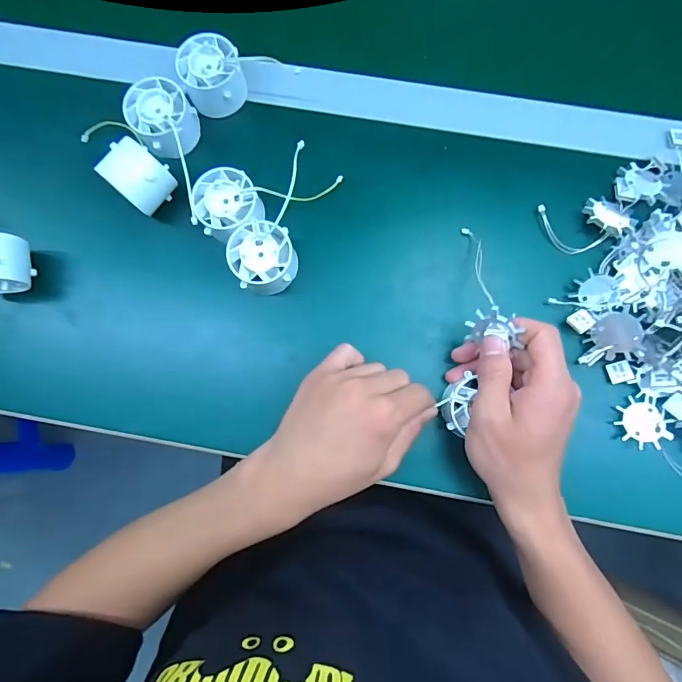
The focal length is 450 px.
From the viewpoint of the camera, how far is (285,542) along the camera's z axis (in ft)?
1.216

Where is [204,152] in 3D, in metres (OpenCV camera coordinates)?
(-0.122, -0.168, 0.398)

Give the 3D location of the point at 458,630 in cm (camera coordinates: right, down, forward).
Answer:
(6.6, 16.3, 25.1)

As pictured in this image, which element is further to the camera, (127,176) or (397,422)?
(127,176)

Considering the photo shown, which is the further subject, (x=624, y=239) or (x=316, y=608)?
(x=624, y=239)

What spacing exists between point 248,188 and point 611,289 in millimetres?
294

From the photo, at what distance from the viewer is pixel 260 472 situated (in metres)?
0.295

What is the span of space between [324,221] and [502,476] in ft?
0.898

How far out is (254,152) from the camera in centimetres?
40.6

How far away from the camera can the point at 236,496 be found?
0.294 m

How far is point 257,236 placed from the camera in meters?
0.347

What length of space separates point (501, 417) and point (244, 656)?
0.199 meters

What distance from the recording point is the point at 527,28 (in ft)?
2.390

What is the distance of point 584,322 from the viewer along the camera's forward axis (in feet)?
1.137

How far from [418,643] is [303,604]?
2.96 inches

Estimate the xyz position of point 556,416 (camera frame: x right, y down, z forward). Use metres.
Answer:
(0.135, 0.047, 0.280)

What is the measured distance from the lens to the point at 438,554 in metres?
0.349

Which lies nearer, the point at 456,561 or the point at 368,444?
the point at 368,444

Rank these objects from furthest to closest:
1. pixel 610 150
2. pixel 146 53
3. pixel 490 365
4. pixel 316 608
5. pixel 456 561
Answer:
pixel 146 53 > pixel 610 150 > pixel 456 561 > pixel 490 365 > pixel 316 608

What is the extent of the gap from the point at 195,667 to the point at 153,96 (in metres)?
0.387

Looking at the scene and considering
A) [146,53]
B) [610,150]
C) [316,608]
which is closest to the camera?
[316,608]

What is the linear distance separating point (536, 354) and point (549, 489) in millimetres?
89

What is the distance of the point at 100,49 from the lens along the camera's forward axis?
1.492 feet
